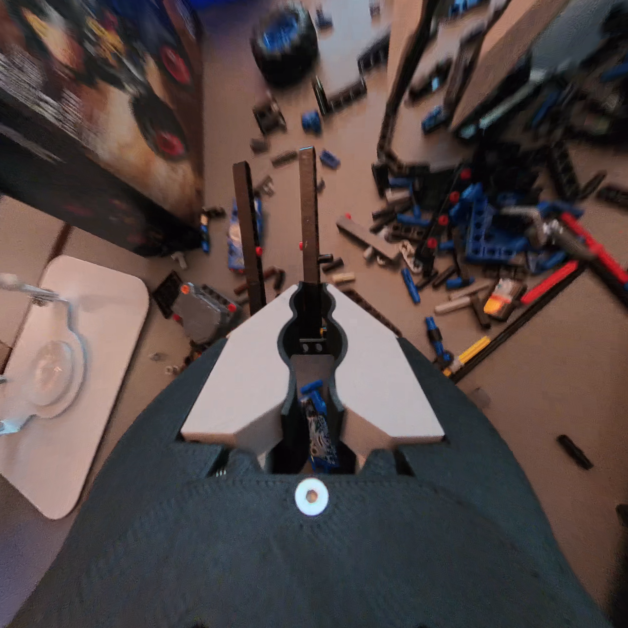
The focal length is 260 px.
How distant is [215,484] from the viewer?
51 mm

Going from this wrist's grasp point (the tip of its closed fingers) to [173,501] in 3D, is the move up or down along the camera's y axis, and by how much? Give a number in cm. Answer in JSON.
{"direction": "down", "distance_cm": 5.0}

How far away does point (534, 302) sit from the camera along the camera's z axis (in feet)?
0.500

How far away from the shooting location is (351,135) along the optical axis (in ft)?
0.687

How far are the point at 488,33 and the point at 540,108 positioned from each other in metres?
0.105

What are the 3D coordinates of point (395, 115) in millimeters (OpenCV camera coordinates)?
(61, -148, 197)

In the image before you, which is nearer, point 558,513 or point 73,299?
point 558,513

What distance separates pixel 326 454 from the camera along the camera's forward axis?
0.537 ft

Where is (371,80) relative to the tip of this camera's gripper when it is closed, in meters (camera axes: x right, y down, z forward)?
(0.046, -0.173, 0.061)

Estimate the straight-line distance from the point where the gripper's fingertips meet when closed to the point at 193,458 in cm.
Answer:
10.8

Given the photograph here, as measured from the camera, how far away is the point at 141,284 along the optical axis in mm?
250

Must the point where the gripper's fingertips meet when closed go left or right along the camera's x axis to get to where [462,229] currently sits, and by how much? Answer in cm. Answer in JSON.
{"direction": "right", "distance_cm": 9.4}

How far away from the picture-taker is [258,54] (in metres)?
0.221

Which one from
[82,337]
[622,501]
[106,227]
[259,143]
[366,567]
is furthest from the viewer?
[82,337]

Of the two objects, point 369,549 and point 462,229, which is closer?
point 369,549

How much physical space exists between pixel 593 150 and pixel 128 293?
0.365 metres

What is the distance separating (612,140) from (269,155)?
22.8cm

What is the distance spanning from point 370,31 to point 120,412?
1.282 feet

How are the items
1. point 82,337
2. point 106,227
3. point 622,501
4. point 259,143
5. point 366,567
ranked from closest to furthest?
point 366,567
point 622,501
point 106,227
point 259,143
point 82,337

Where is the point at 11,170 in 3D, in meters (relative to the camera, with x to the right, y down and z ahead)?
(-0.171, -0.081, 0.148)

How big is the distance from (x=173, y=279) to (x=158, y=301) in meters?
0.025

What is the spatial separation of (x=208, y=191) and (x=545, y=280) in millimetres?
266

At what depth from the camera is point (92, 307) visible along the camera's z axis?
26.5 cm

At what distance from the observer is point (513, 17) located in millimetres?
92

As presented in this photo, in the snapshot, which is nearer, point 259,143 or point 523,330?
point 523,330

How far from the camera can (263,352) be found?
89 millimetres

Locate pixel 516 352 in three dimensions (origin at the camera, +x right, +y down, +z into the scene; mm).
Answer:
(116, 22, 151)
